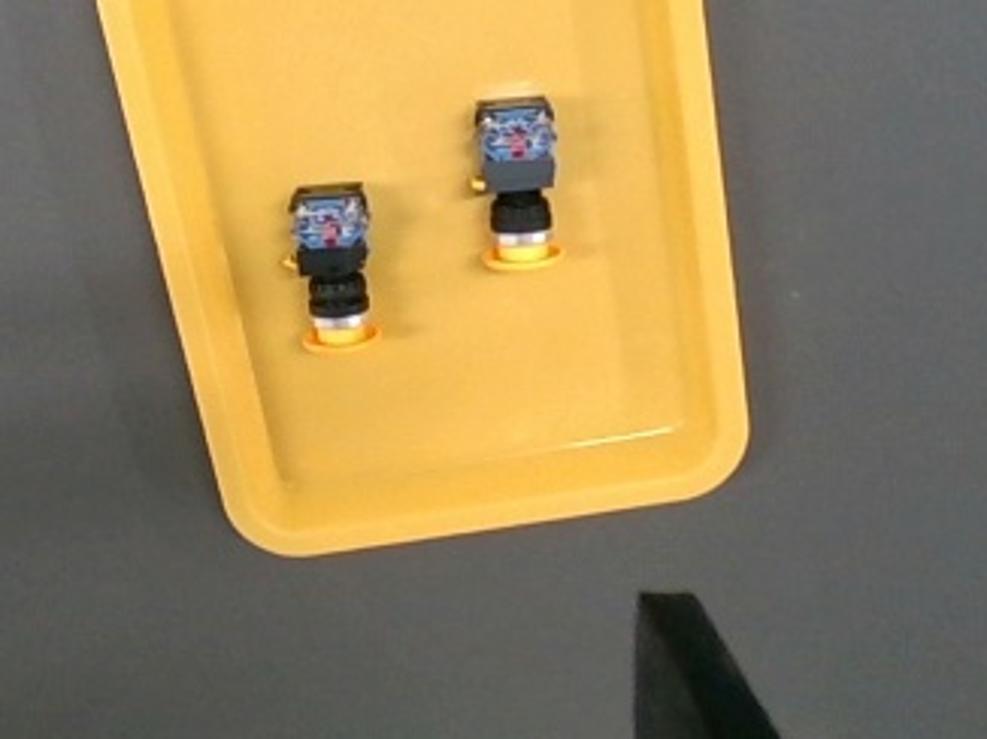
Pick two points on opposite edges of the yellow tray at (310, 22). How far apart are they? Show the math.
True span ≈ 26.7 cm
Edges: (157, 228), (717, 144)
Span in pixels = √((717 − 157)² + (228 − 144)²) = 566 px
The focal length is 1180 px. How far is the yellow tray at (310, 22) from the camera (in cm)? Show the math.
Depth = focal length × true span ÷ span in pixels = 1180 × 26.7 ÷ 566 = 55.7 cm
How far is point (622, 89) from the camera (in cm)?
56.0
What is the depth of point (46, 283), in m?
0.603
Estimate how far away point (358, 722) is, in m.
0.672
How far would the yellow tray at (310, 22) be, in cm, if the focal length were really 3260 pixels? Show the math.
Depth = focal length × true span ÷ span in pixels = 3260 × 26.7 ÷ 566 = 153.8 cm
